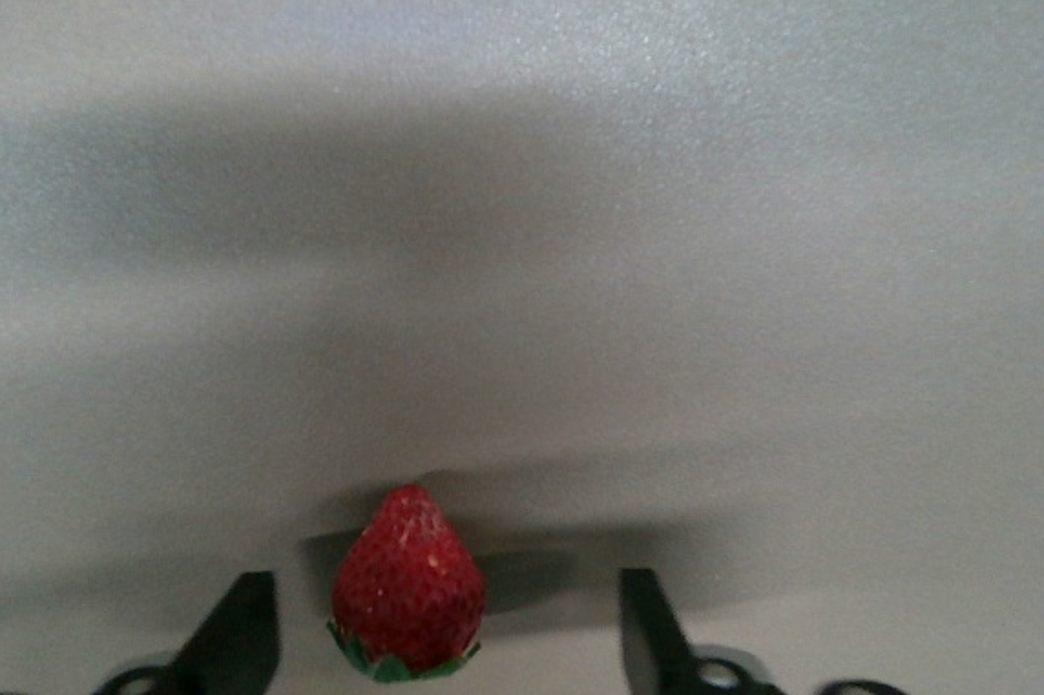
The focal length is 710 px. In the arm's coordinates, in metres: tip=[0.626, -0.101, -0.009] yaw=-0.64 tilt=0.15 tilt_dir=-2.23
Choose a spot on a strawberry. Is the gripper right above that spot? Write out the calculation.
Strawberry: at (409, 582)
Spot straight below the gripper: (449, 593)
Gap right in the picture ≈ -0.006 m
Gap up in the picture ≈ 0.019 m
Picture right, in the arm's axes = (cos(yaw), sin(yaw)) = (cos(-0.64), sin(-0.64)) = (0.802, -0.597)
Picture up, in the arm's axes = (-sin(yaw), cos(yaw)) = (0.597, 0.802)
Move = gap right * picture right + gap up * picture up = -0.006 * (0.802, -0.597) + 0.019 * (0.597, 0.802) = (0.007, 0.019) m
Goal = tip + move = (0.626, -0.101) + (0.007, 0.019) = (0.633, -0.082) m
Length of the move = sqrt(0.007^2 + 0.019^2) = 0.02025 m
Lined up (within 0.02 m)? 0.02025 >= 0.02, so no
